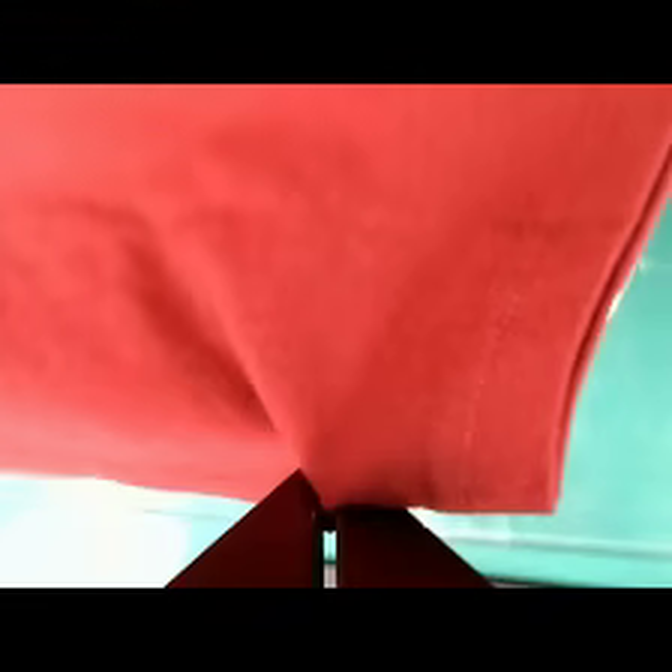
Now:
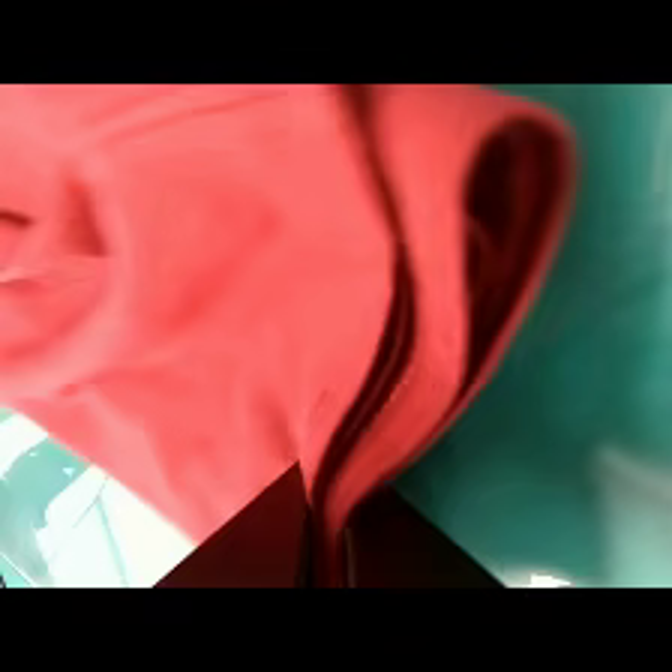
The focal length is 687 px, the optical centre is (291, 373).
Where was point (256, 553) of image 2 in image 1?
on the gripper
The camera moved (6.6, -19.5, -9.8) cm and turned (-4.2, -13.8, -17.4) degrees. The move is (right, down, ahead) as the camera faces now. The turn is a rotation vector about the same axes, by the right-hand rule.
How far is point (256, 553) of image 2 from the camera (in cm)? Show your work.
Match in image 1: it moves with the camera, so can't triangulate
Estimated depth ≈ 11.4 cm
